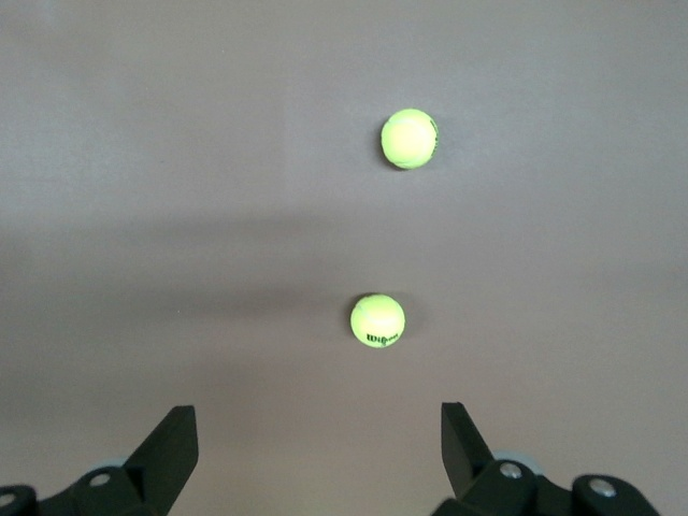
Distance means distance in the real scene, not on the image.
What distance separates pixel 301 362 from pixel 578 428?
41.5 centimetres

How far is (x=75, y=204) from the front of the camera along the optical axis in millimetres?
542

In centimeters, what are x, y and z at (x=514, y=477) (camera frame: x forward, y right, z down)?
(10.0, 4.1, 5.3)

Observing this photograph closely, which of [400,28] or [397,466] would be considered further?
[397,466]

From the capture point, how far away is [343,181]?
53.5 cm

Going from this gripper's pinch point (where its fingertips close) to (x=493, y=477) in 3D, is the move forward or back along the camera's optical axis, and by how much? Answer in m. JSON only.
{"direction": "back", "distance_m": 0.062}

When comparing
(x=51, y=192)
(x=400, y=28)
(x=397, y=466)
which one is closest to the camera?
(x=400, y=28)

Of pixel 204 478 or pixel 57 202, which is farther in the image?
pixel 204 478

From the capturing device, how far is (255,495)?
630 millimetres

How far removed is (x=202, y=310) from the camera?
22.45 inches

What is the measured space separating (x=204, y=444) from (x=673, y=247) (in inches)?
27.90

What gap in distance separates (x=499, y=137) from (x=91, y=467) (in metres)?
0.75

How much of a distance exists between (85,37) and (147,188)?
7.56 inches

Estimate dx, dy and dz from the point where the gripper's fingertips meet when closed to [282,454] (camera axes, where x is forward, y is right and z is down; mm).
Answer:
(451, -85, 229)

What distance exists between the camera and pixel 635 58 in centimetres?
49.9

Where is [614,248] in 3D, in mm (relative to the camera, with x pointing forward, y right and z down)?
(547, 355, -14)

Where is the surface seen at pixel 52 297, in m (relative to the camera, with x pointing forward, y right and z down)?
(0.568, -0.406, 0.052)

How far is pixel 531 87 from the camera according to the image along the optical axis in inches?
20.00

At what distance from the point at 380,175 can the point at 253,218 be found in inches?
6.85

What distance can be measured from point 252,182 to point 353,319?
21.9cm

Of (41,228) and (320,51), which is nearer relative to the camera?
(320,51)

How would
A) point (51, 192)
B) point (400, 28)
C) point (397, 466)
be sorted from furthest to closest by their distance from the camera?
point (397, 466) → point (51, 192) → point (400, 28)

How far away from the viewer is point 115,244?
21.74 inches

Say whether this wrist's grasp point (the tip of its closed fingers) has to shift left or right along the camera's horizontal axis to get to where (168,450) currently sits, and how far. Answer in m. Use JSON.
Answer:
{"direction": "left", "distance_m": 0.043}

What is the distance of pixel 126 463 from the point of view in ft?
0.37

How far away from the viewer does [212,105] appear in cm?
51.7

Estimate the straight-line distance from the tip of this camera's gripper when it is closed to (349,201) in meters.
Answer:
0.40
